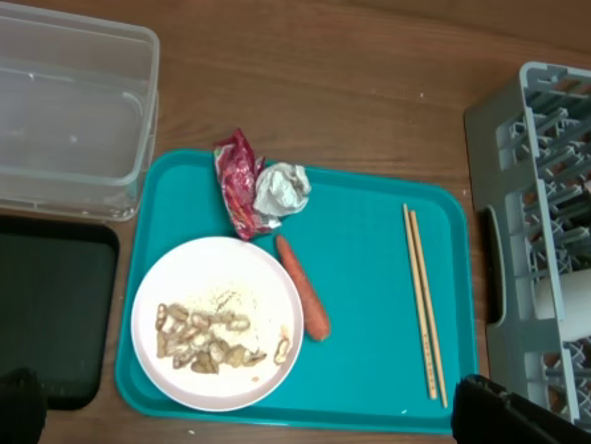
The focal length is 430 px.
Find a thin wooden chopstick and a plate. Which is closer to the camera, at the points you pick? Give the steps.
Thin wooden chopstick: at (412, 253), depth: about 54.8 cm
Plate: at (212, 267), depth: about 49.1 cm
Compare the depths: 49.1 < 54.8
Closer to the camera: plate
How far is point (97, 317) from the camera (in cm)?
46.8
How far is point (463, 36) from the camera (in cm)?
67.4
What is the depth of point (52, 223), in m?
0.484
